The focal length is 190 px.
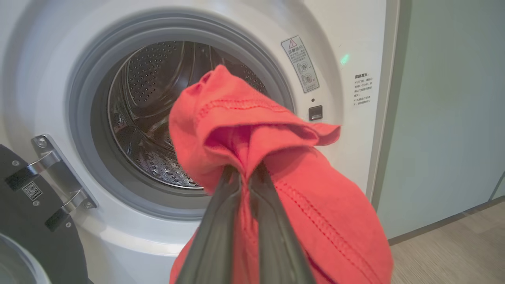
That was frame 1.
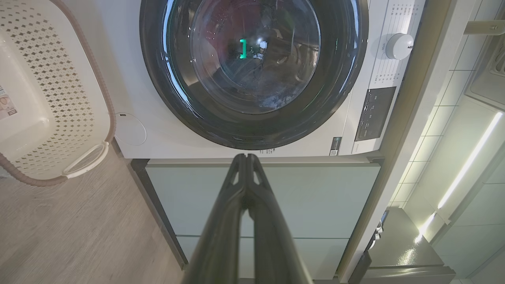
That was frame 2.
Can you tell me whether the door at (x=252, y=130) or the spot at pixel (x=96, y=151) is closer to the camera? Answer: the spot at pixel (x=96, y=151)
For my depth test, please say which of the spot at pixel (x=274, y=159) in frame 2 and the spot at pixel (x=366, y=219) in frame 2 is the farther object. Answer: the spot at pixel (x=366, y=219) in frame 2
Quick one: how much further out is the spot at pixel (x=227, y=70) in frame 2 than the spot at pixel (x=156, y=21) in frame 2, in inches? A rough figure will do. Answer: 4 in
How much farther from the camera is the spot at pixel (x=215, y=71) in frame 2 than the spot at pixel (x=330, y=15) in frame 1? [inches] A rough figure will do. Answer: 10 in
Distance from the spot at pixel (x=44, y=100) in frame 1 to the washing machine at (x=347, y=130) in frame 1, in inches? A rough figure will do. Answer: 17 in
